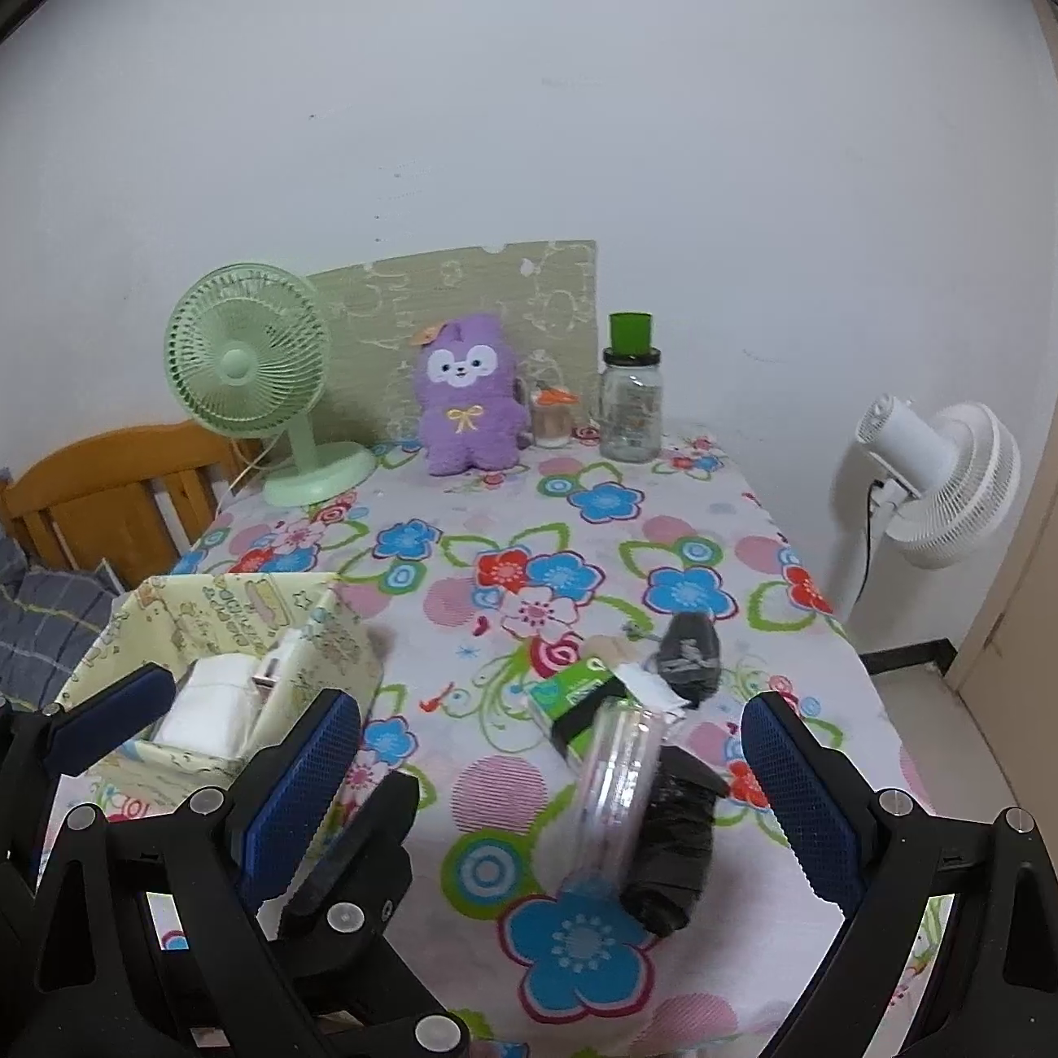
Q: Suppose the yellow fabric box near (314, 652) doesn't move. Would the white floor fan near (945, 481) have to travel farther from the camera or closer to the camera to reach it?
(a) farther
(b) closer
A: (b)
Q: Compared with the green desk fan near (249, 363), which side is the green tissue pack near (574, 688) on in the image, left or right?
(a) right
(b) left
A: (a)
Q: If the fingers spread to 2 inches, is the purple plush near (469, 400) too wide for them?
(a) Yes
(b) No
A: (a)
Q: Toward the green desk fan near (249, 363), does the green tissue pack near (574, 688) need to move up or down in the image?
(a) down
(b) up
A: (b)
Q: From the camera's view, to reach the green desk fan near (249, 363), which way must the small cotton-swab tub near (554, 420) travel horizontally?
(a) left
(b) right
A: (a)
